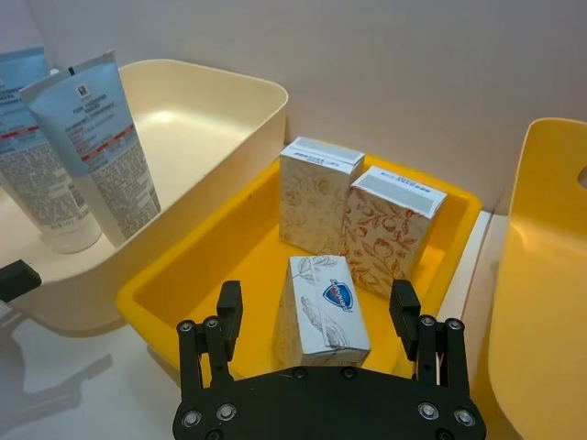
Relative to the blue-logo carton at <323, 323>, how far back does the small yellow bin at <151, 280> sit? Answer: 2.4 in
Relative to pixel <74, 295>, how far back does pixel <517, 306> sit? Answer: 2.7 in
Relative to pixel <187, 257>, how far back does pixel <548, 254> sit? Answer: 3.5 in
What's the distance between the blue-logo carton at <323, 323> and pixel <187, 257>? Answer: 5.0 in
